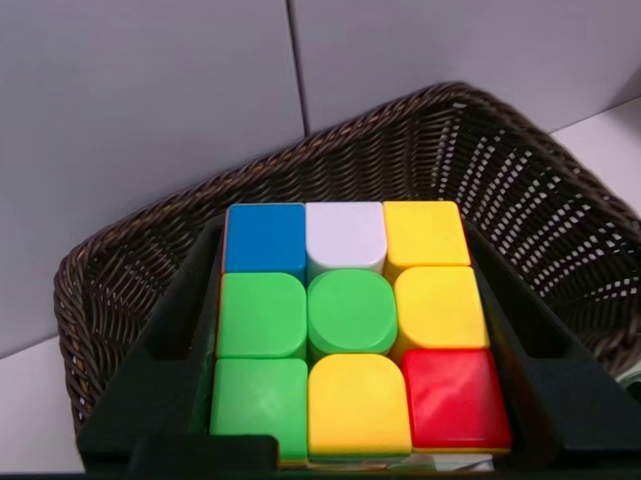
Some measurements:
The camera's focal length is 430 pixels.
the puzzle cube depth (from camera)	8.3 cm
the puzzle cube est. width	1.7 cm
